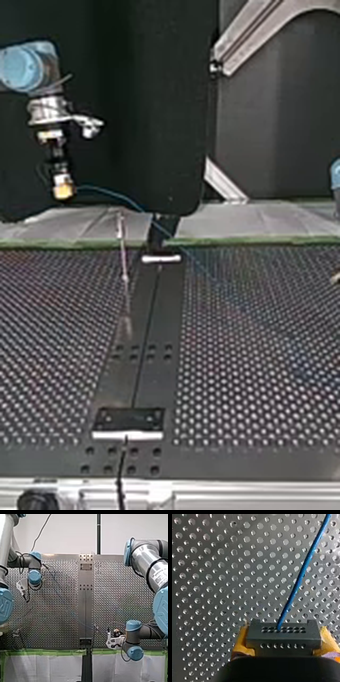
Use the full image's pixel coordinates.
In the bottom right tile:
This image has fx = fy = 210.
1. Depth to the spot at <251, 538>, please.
12.9 inches
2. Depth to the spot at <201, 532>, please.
13.0 inches
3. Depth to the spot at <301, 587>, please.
13.6 inches
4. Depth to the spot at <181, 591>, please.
14.1 inches
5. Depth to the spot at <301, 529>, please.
12.6 inches
